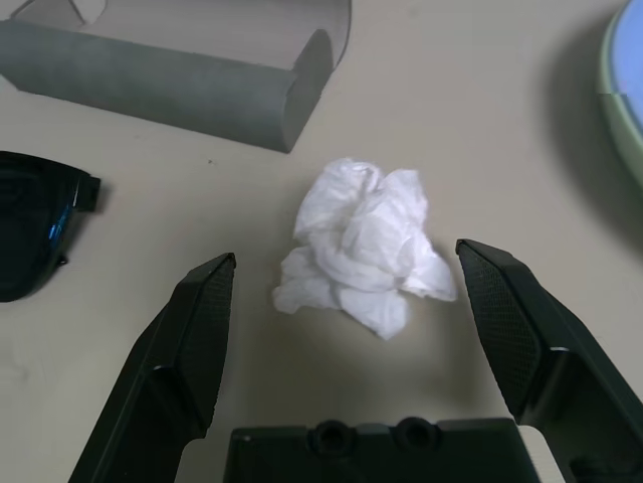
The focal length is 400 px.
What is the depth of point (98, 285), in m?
0.142
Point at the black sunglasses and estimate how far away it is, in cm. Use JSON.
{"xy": [35, 220], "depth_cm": 14.5}
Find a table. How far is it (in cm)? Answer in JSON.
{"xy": [481, 121], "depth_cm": 17.0}
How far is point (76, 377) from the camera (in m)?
0.126
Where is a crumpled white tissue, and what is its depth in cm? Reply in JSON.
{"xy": [360, 247], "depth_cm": 11.7}
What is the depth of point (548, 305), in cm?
8.4
